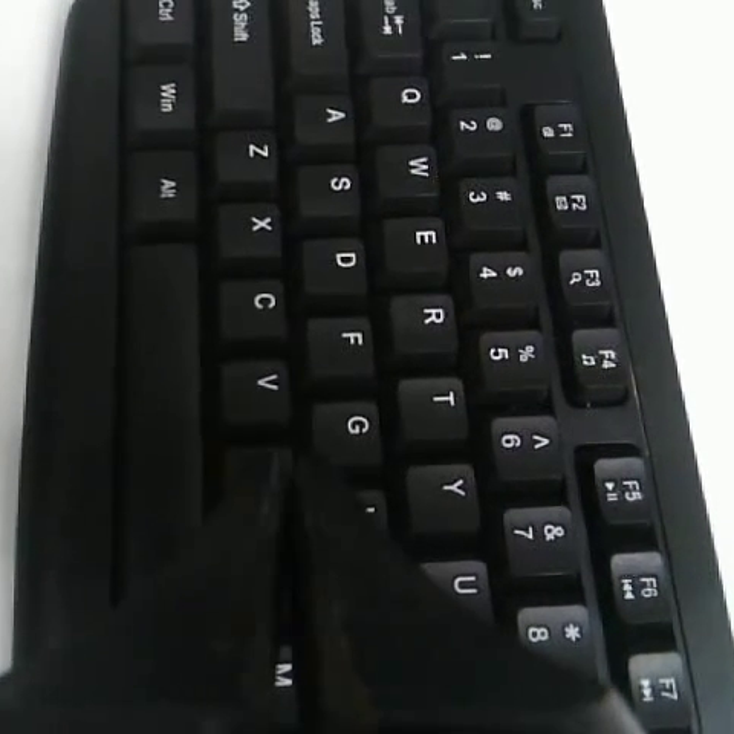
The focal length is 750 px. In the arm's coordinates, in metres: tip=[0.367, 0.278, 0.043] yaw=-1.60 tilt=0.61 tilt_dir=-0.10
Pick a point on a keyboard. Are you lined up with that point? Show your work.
Keyboard: pixel (346, 236)
Where the gripper would land if lowered straight down: (274, 543)
Error right in the picture ~ 0.016 m
Error up in the picture ~ 0.068 m
Picture right, in the arm's axes = (cos(yaw), sin(yaw)) = (cos(-1.60), sin(-1.60)) = (-0.029, -1.000)
Picture up, in the arm's axes = (-sin(yaw), cos(yaw)) = (1.000, -0.029)
Move = error right * picture right + error up * picture up = 0.016 * (-0.029, -1.000) + 0.068 * (1.000, -0.029) = (0.068, -0.018) m
Target = tip + move = (0.367, 0.278) + (0.068, -0.018) = (0.435, 0.260) m
Distance to move = sqrt(0.068**2 + (-0.018)**2) = 0.070 m
Lined up (within 0.02 m)? 0.070 >= 0.02, so no
